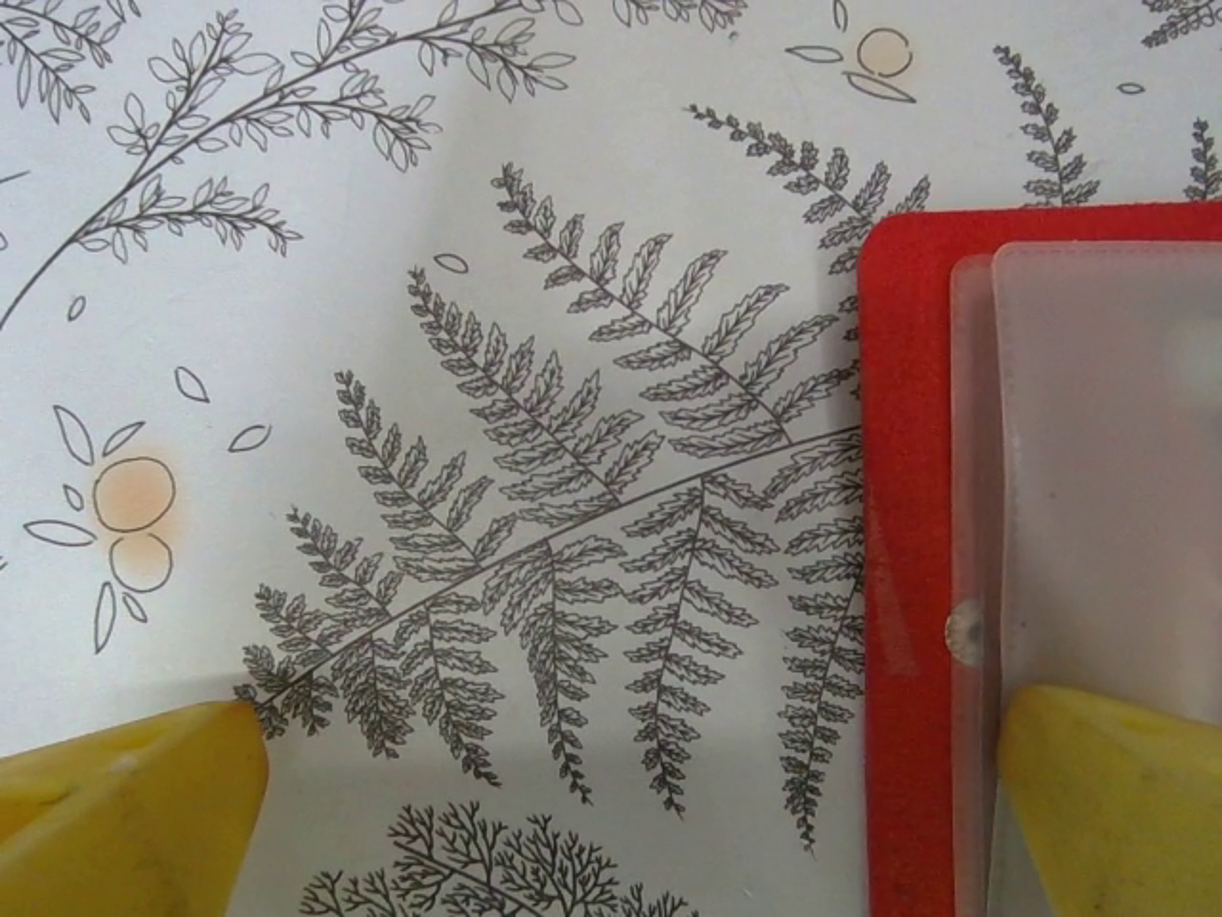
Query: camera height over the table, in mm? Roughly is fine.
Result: 103 millimetres
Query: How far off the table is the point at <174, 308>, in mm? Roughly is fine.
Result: 0 millimetres
